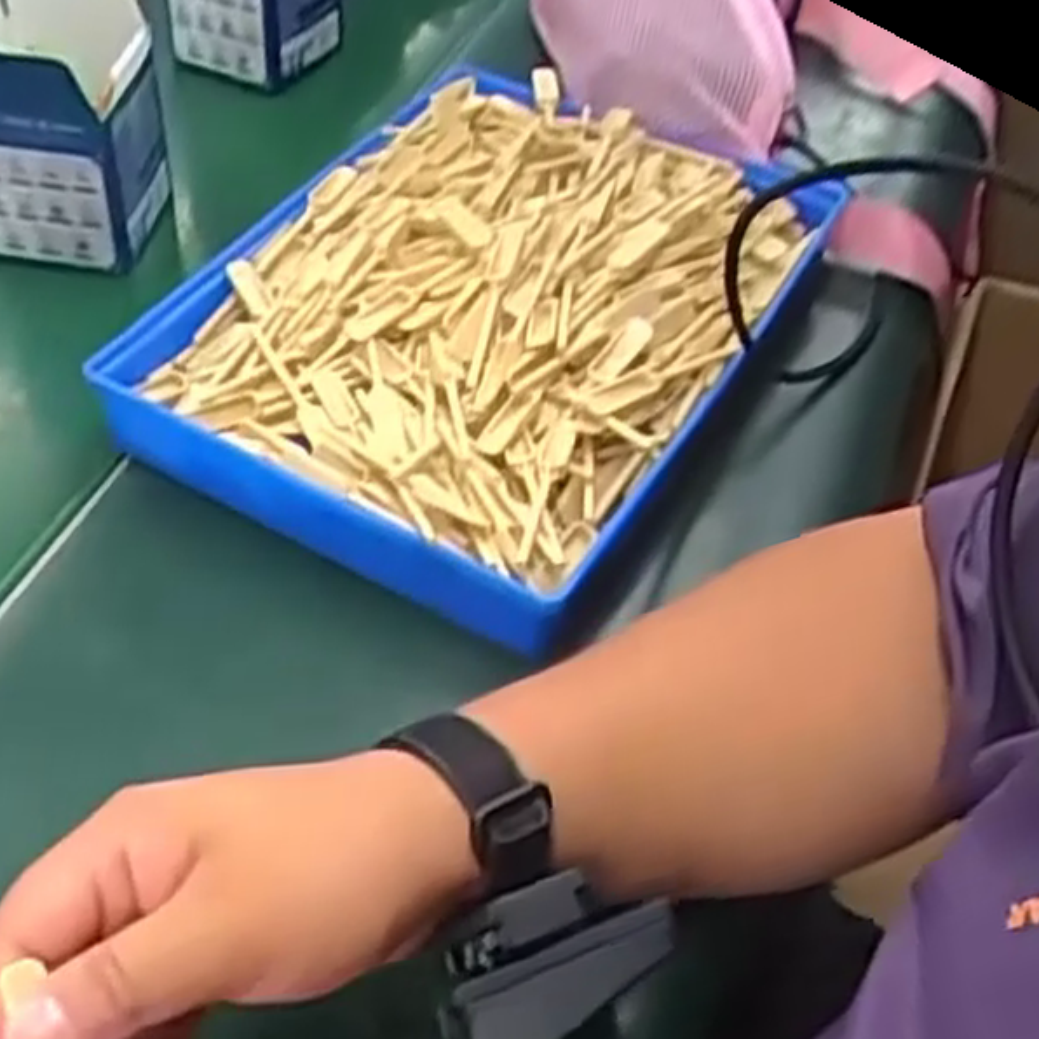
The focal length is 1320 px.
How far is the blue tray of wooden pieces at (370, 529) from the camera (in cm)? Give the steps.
Endpoints: (83, 367), (742, 363)
Physical size ≈ 30.0 cm
Apparent size = √((742 - 83)² + (367 - 363)²) = 659 px
Distance = focal length × physical size / apparent size = 1320 × 30.0 / 659 = 60.1 cm
